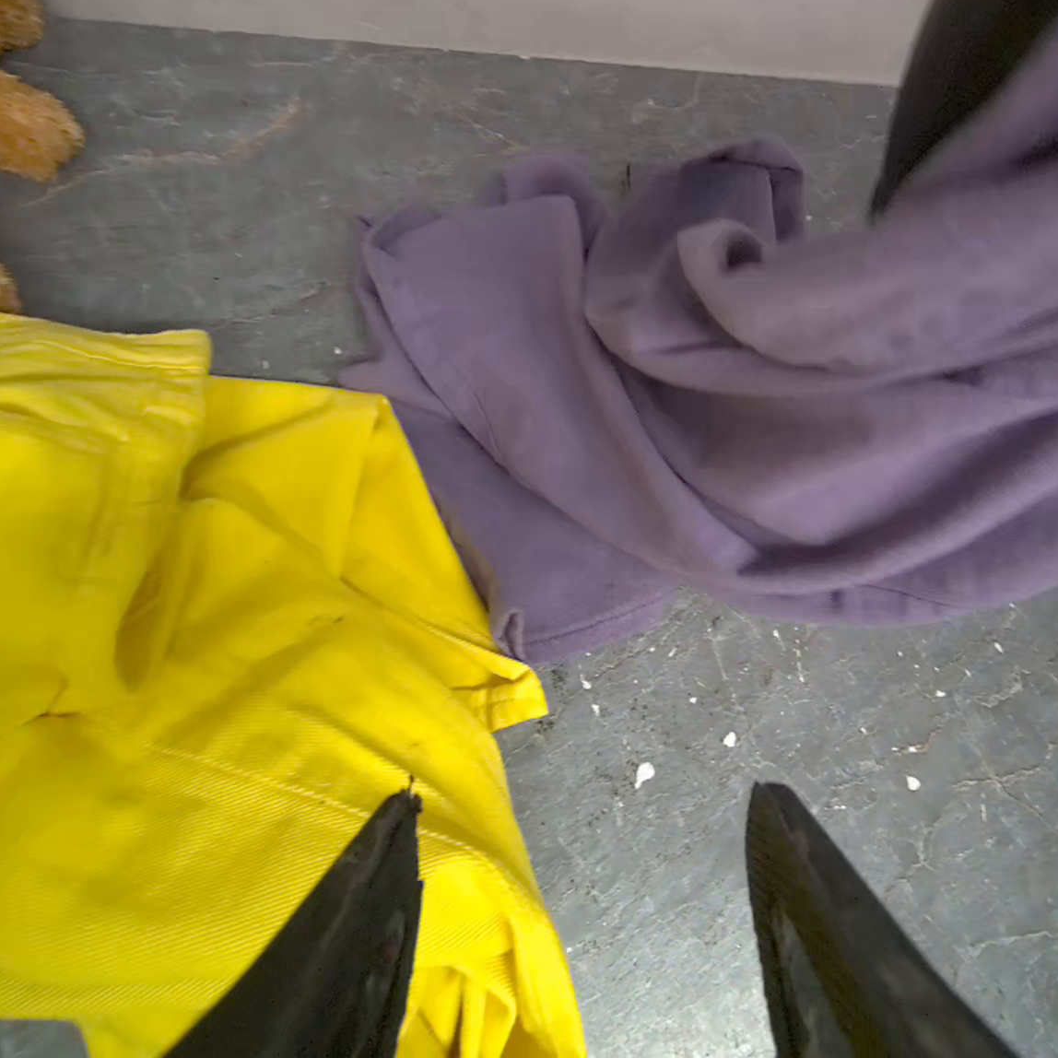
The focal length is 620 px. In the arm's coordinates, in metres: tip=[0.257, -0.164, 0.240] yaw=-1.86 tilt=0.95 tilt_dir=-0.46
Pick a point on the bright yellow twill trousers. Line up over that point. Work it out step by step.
Bright yellow twill trousers: at (38, 622)
Where the gripper would land: (491, 819)
Error right in the picture ≈ -0.149 m
Error up in the picture ≈ 0.053 m
Picture right, in the arm's axes = (cos(yaw), sin(yaw)) = (cos(-1.86), sin(-1.86)) = (-0.285, -0.958)
Picture up, in the arm's axes = (-sin(yaw), cos(yaw)) = (0.958, -0.285)
Move = error right × picture right + error up × picture up = -0.149 × (-0.285, -0.958) + 0.053 × (0.958, -0.285) = (0.093, 0.128) m
Goal = tip + move = (0.257, -0.164) + (0.093, 0.128) = (0.350, -0.036) m
Length of the move = √(0.093² + 0.128²) = 0.158 m
Lined up before moving (within 0.02 m)? 0.158 ≥ 0.02, so no
